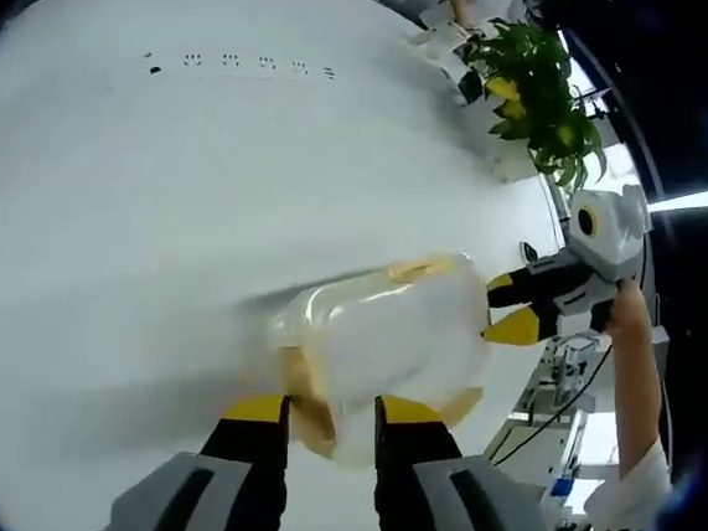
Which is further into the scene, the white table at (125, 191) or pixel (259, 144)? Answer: pixel (259, 144)
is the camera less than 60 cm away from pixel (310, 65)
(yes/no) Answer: yes
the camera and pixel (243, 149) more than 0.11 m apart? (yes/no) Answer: yes
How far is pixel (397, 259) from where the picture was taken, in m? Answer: ~0.247 m
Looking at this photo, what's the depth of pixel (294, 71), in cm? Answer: ~22.4 cm
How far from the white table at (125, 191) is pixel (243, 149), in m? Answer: ~0.096 m
